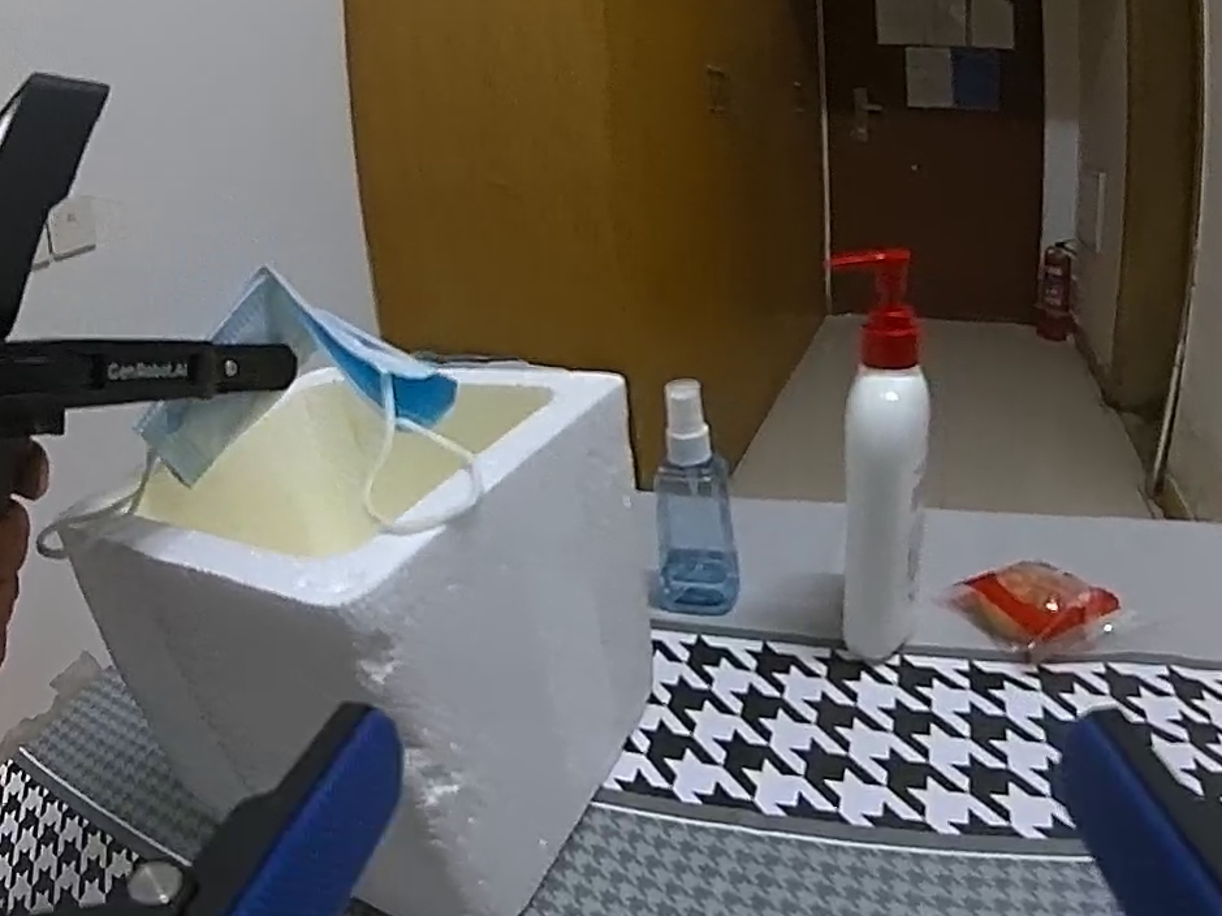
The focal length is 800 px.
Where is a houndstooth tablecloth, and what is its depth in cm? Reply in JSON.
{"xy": [859, 886], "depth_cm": 27.4}
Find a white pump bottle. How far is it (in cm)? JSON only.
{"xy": [885, 496], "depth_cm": 35.8}
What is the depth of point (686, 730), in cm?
36.1
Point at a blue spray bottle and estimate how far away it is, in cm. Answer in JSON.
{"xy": [696, 535], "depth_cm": 43.4}
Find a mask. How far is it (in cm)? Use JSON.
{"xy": [409, 393], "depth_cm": 25.4}
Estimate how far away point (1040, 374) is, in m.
3.043
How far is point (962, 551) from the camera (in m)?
0.487
